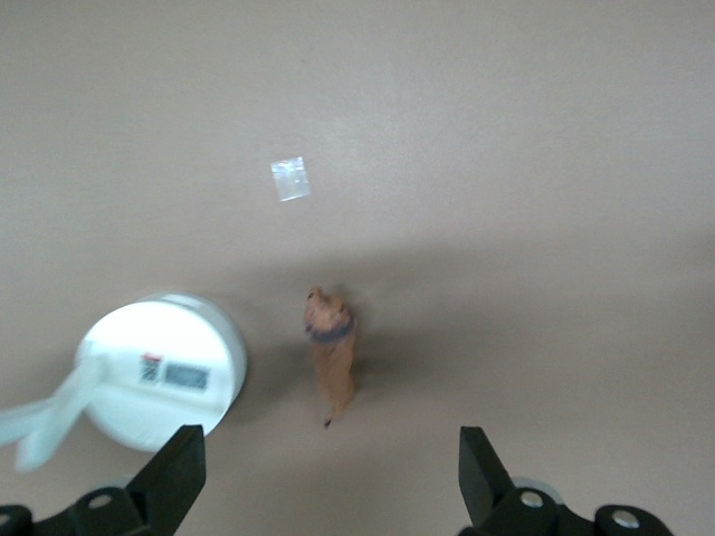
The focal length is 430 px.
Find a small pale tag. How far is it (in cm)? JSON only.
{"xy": [291, 180], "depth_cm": 33.5}
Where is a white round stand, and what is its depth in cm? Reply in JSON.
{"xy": [168, 369], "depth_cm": 32.9}
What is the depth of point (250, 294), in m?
0.350
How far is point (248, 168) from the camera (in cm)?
33.4
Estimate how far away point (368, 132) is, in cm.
33.0
